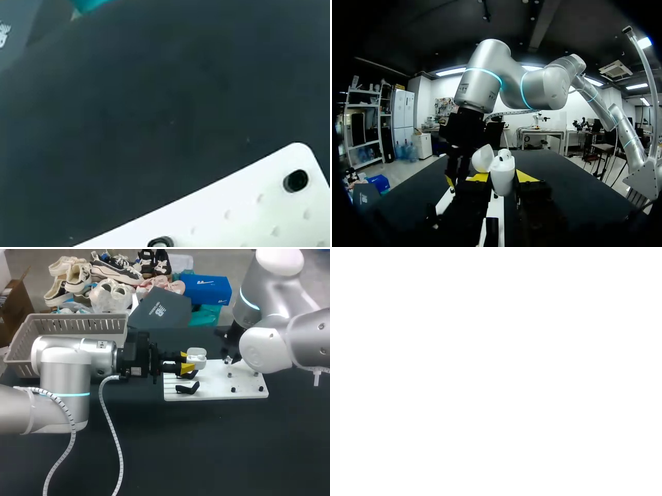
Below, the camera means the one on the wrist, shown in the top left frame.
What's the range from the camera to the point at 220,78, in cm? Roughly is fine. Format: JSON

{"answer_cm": 16}

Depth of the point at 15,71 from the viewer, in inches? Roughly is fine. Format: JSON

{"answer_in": 9}

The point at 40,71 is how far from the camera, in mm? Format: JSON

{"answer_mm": 207}

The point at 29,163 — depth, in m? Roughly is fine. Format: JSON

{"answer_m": 0.18}

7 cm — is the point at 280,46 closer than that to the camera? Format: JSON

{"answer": false}

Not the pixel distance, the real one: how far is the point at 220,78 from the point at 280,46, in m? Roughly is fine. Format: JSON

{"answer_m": 0.05}

